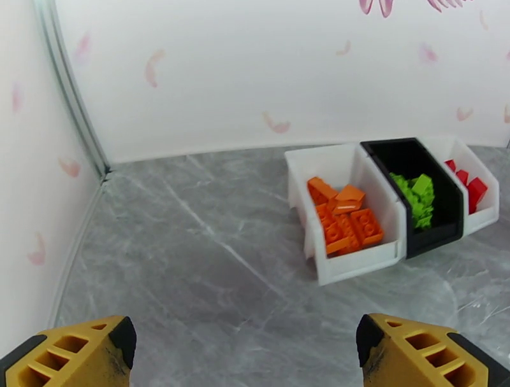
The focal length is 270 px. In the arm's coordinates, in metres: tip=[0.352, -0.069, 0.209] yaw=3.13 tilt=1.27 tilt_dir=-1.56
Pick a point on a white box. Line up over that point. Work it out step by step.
White box: pixel (340, 165)
Where the gripper would land: (265, 382)
Offset right in the picture: about 0.130 m
Offset up in the picture: about 0.284 m
Picture right, in the arm's axes = (cos(yaw), sin(yaw)) = (cos(3.13), sin(3.13)) = (-1.000, 0.012)
Picture up, in the arm's axes = (-sin(yaw), cos(yaw)) = (-0.012, -1.000)
Move = offset right * picture right + offset up * picture up = 0.130 * (-1.000, 0.012) + 0.284 * (-0.012, -1.000) = (-0.133, -0.282) m
New position = tip + move = (0.352, -0.069) + (-0.133, -0.282) = (0.219, -0.351) m
Length of the move = sqrt((-0.133)^2 + (-0.282)^2) = 0.312 m
Lined up before the move (within 0.02 m)? 0.312 >= 0.02, so no
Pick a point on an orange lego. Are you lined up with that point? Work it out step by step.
Orange lego: pixel (369, 232)
Where the gripper would land: (265, 382)
Offset right in the picture: about 0.148 m
Offset up in the picture: about 0.174 m
Picture right, in the arm's axes = (cos(yaw), sin(yaw)) = (cos(3.13), sin(3.13)) = (-1.000, 0.012)
Picture up, in the arm's axes = (-sin(yaw), cos(yaw)) = (-0.012, -1.000)
Move = offset right * picture right + offset up * picture up = 0.148 * (-1.000, 0.012) + 0.174 * (-0.012, -1.000) = (-0.150, -0.172) m
New position = tip + move = (0.352, -0.069) + (-0.150, -0.172) = (0.202, -0.241) m
Length of the move = sqrt((-0.150)^2 + (-0.172)^2) = 0.228 m
Lined up (within 0.02 m)? 0.228 >= 0.02, so no
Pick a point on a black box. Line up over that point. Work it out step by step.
Black box: pixel (401, 156)
Where the gripper would land: (265, 382)
Offset right in the picture: about 0.245 m
Offset up in the picture: about 0.294 m
Picture right, in the arm's axes = (cos(yaw), sin(yaw)) = (cos(3.13), sin(3.13)) = (-1.000, 0.012)
Picture up, in the arm's axes = (-sin(yaw), cos(yaw)) = (-0.012, -1.000)
Move = offset right * picture right + offset up * picture up = 0.245 * (-1.000, 0.012) + 0.294 * (-0.012, -1.000) = (-0.249, -0.291) m
New position = tip + move = (0.352, -0.069) + (-0.249, -0.291) = (0.103, -0.360) m
Length of the move = sqrt((-0.249)^2 + (-0.291)^2) = 0.383 m
Lined up before the move (within 0.02 m)? 0.383 >= 0.02, so no
